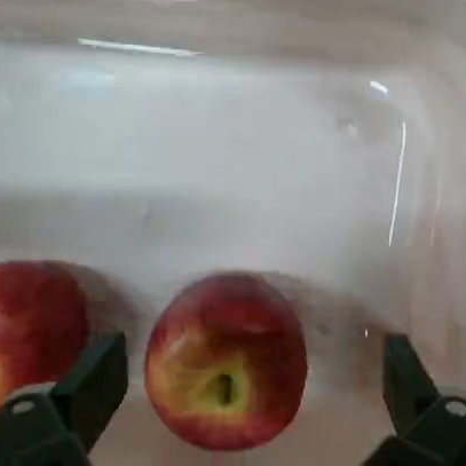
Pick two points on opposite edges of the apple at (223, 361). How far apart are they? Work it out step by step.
Physical size ≈ 6.9 cm
Edge pixels: (145, 361), (306, 361)
Apparent size = 306 - 145 = 161 px
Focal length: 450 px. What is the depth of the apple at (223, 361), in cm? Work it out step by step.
Distance from the camera = focal length · physical size / apparent size = 450 · 6.9 / 161 = 19.3 cm
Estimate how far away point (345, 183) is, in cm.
23.9
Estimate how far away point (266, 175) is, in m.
0.239
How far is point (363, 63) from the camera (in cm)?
23.1
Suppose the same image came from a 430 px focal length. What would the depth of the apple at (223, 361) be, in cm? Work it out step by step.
Distance from the camera = focal length · physical size / apparent size = 430 · 6.9 / 161 = 18.4 cm
